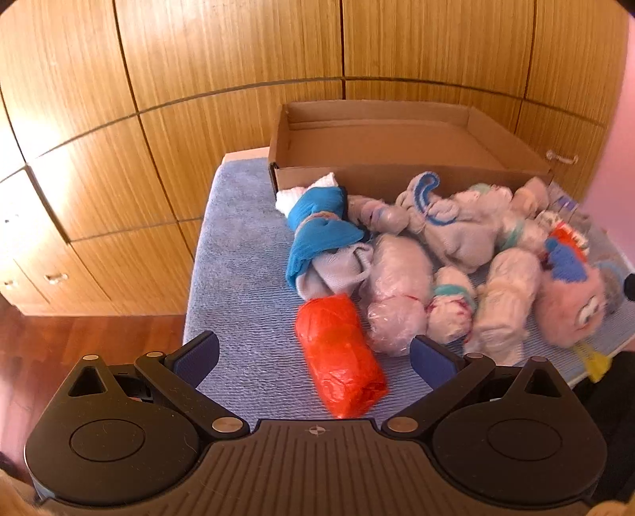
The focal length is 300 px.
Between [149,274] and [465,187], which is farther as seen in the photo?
[149,274]

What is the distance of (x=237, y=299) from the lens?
8.28 inches

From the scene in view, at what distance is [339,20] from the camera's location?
0.310 metres

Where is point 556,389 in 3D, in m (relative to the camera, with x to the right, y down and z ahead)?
(0.074, 0.036, 0.062)

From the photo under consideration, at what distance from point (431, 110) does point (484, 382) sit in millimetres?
462

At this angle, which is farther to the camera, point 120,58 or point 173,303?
point 173,303

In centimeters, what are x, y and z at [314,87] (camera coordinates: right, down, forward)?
(0.0, -27.9, 39.1)

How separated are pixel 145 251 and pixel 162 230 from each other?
8.9 centimetres

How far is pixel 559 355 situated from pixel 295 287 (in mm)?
204

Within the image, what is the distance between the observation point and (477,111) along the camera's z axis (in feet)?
1.231

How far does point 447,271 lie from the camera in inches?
7.30

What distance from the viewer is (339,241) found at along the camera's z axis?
186mm

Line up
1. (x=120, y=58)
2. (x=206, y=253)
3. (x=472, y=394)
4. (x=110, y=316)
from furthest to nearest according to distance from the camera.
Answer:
(x=110, y=316)
(x=120, y=58)
(x=206, y=253)
(x=472, y=394)

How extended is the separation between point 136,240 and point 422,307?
646mm

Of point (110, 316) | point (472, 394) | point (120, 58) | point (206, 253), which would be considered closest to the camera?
point (472, 394)

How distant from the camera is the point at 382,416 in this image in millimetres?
148

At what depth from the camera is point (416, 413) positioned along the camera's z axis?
6.4cm

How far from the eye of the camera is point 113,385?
66mm

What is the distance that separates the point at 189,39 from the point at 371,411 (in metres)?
0.504

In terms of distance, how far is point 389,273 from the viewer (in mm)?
172

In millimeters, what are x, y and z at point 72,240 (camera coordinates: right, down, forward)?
(-626, -77, 574)

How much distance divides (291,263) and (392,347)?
0.261 feet

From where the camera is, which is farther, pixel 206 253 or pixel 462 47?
pixel 462 47
